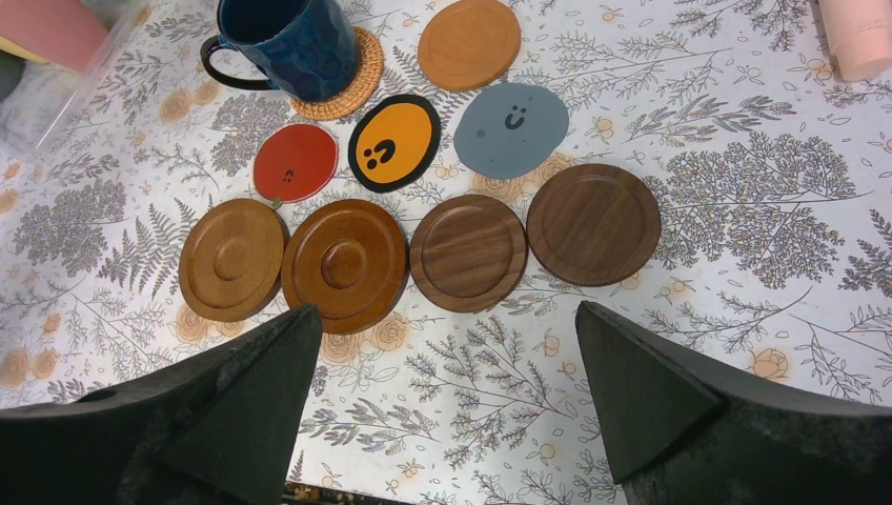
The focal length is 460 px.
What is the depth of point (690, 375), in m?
0.09
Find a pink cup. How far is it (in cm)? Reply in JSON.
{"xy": [51, 26], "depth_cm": 47.2}
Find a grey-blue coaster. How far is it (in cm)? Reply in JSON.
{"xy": [515, 120], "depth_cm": 36.0}
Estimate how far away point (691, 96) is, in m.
0.33
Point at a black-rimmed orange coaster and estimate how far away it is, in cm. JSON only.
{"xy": [394, 139], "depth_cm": 38.5}
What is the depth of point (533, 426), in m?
0.30
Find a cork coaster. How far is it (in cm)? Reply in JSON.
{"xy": [336, 107], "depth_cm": 41.0}
